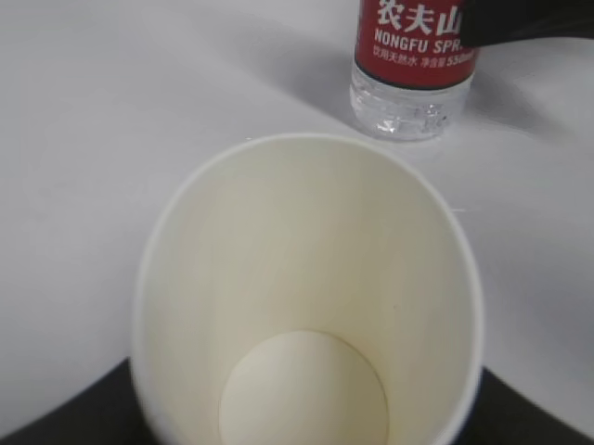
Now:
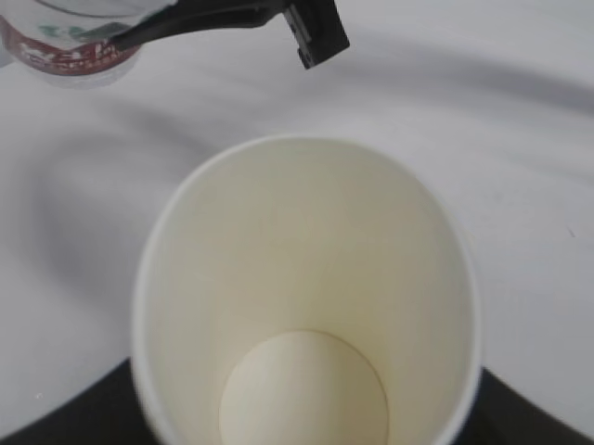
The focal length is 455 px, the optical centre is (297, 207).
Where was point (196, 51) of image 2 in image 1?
out of view
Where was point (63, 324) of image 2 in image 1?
[177, 122]
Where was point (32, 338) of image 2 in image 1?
[152, 127]
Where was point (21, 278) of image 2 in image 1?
[147, 89]
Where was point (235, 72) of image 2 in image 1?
out of view
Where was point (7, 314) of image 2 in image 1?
[133, 110]
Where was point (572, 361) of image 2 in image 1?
out of view
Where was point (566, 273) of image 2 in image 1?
out of view
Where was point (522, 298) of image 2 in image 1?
out of view
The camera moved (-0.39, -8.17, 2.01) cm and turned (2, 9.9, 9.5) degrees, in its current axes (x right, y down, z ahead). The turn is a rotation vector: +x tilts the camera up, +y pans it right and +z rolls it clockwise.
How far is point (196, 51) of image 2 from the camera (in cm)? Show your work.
Same point in image 1: out of view, so can't triangulate
Estimated depth ≈ 43.7 cm
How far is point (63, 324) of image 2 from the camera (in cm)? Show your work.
Same point in image 1: (177, 122)
Lens distortion: small
Corrected for the turn = (177, 122) rotated by (-2, -9.9, -9.5) degrees = (77, 162)
Parallax in y = 162 − 324 = -162 px
Pixels from centre = 162 − 207 = -45 px
Depth = (focal length × move down − pixels from centre × move ahead) ÷ parallax = (455 × (-8.17) − (-45) × 2.01) ÷ (-162) = (-3717.35 − (-90.45)) ÷ (-162) = -3626.9 ÷ (-162) = 22.4 cm
